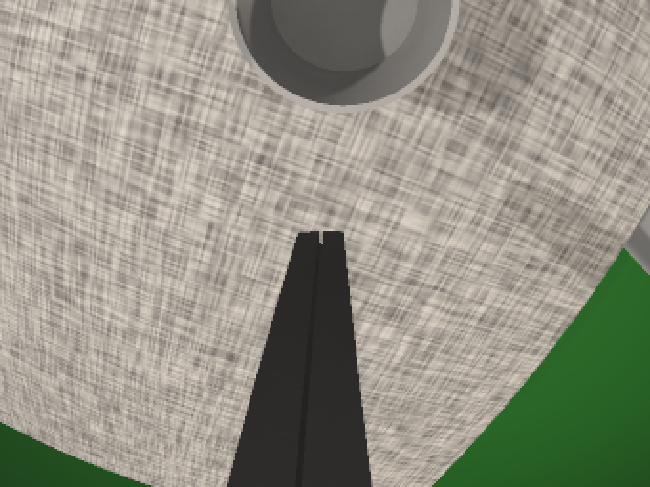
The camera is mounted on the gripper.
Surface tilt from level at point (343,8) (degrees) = 0
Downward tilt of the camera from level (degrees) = 60
